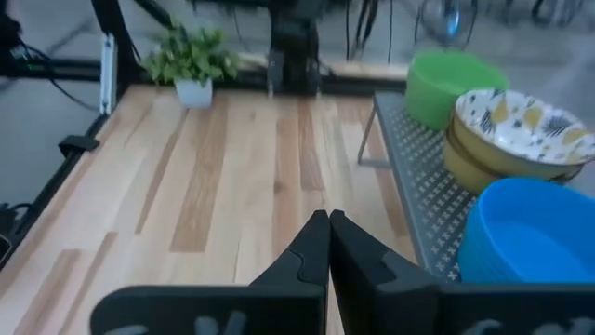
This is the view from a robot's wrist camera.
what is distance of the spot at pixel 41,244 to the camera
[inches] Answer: 14.8 in.
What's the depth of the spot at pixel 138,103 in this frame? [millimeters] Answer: 597 mm.
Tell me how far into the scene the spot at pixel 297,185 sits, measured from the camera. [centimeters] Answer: 48.6 cm.
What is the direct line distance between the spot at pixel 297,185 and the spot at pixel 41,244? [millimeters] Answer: 346 mm.
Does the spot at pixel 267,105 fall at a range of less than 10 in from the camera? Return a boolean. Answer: False
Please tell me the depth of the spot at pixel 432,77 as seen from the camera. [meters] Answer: 0.413 m.
